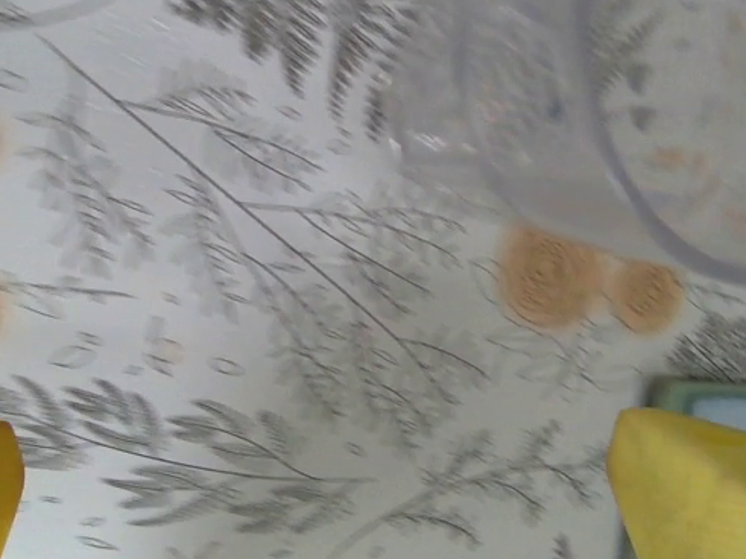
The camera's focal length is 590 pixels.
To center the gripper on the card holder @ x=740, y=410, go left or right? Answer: right
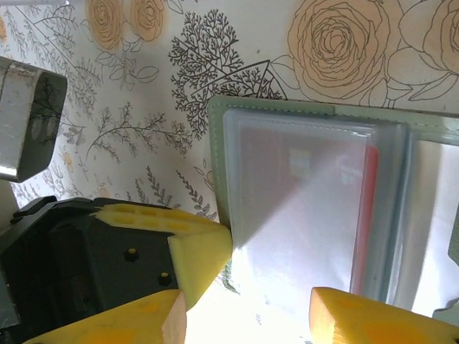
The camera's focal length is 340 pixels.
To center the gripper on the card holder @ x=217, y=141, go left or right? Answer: left
